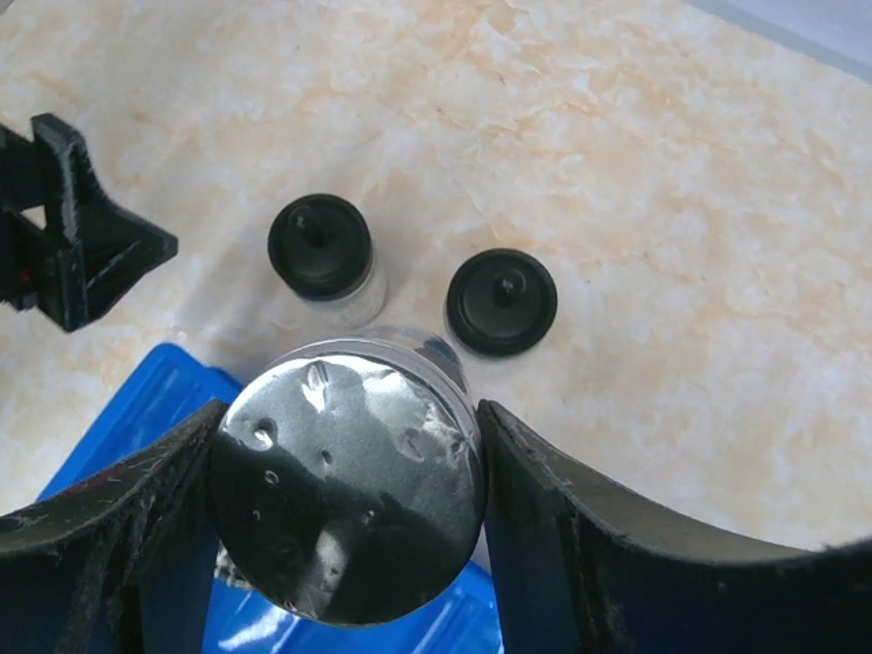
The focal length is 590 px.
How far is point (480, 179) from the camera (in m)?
0.461
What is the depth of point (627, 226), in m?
0.441
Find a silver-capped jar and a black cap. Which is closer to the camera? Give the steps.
Silver-capped jar: at (345, 453), depth ≈ 11.4 cm
Black cap: at (502, 292), depth ≈ 32.4 cm
Depths: 11.4 < 32.4
Closer: silver-capped jar
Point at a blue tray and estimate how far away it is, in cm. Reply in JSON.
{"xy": [173, 384], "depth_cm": 38.6}
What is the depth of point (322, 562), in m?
0.115
